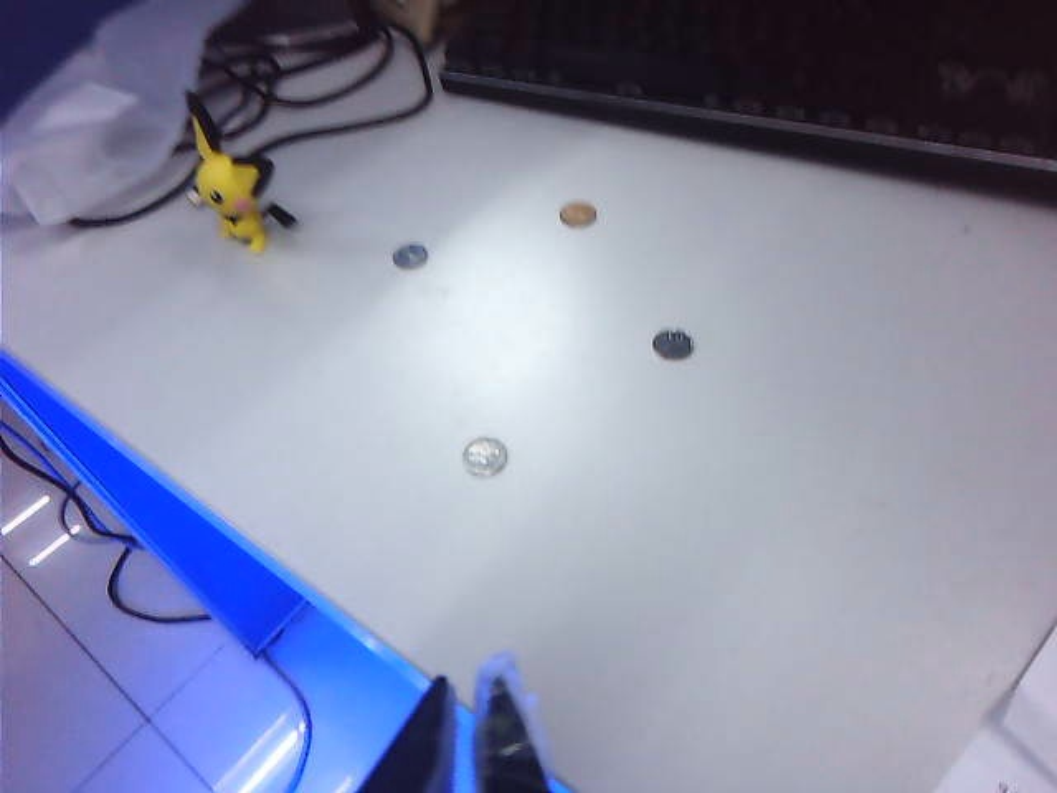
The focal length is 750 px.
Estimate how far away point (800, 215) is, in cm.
39.9
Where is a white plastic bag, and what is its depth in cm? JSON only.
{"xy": [101, 124], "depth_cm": 45.7}
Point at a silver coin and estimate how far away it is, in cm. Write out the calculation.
Location: (486, 453)
Edges: (463, 457), (506, 457)
Size in the image = 506 - 463 = 43 px
Actual size ≈ 1.8 cm
Distance from the camera = focal length · actual size / size in the image = 750 · 1.8 / 43 = 31.4 cm
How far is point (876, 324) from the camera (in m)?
0.347
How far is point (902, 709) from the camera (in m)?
0.243
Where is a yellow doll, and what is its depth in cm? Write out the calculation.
Location: (228, 182)
Edges: (197, 175), (272, 169)
Size in the image = √((272 - 197)² + (175 - 169)²) = 75 px
Actual size ≈ 3.8 cm
Distance from the camera = focal length · actual size / size in the image = 750 · 3.8 / 75 = 38.0 cm
